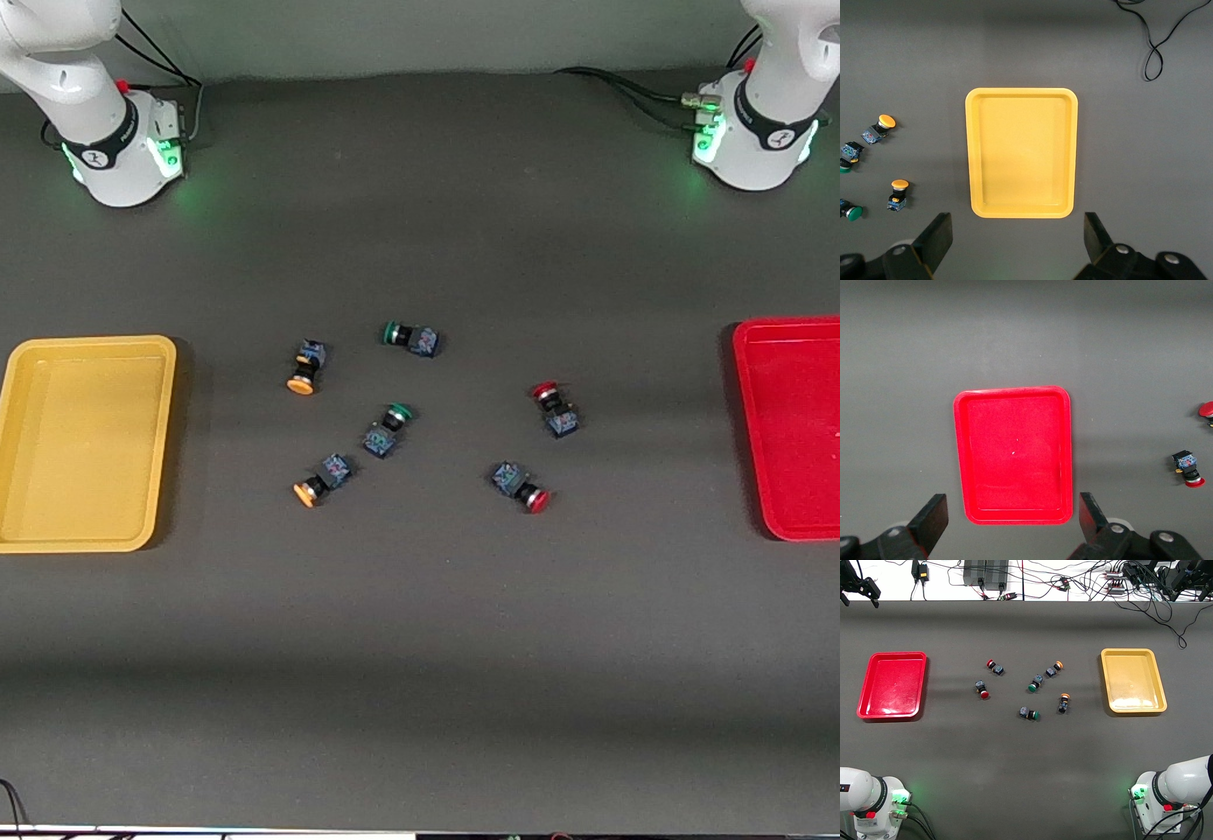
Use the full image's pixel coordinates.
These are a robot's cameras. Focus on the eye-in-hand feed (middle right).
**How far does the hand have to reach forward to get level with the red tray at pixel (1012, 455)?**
~0.386 metres

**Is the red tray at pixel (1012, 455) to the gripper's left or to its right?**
left

